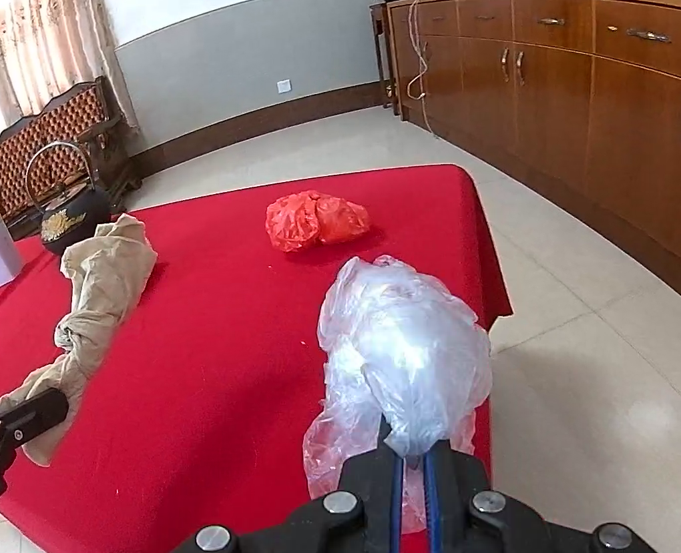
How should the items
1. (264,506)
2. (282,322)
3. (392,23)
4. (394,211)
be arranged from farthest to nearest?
(392,23)
(394,211)
(282,322)
(264,506)

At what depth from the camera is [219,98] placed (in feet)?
8.472

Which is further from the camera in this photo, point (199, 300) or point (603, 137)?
point (603, 137)

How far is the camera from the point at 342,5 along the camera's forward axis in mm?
2378

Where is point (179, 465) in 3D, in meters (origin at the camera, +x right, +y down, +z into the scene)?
(-0.113, 0.122, 0.240)

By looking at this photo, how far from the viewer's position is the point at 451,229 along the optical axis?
15.72 inches

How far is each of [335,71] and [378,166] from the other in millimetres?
1271

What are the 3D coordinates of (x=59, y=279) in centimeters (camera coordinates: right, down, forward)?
(-46.3, -0.8, 55.7)

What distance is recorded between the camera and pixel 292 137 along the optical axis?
258.3 cm

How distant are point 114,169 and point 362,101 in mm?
1769

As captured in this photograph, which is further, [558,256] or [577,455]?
[558,256]

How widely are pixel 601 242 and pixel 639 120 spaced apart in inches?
16.60

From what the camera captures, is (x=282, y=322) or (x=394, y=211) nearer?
(x=282, y=322)

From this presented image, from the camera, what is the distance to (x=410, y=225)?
0.419m

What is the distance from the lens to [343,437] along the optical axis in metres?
0.117

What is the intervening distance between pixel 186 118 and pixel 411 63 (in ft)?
5.130

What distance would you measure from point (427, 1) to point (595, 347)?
169.5cm

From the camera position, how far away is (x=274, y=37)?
7.975 feet

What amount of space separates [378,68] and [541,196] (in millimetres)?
1871

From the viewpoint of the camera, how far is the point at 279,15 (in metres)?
2.344

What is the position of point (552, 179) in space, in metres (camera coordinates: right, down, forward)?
(0.718, -0.353, 1.261)

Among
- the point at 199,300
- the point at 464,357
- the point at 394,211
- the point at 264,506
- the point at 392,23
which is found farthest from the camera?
the point at 392,23

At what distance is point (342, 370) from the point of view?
0.403 feet
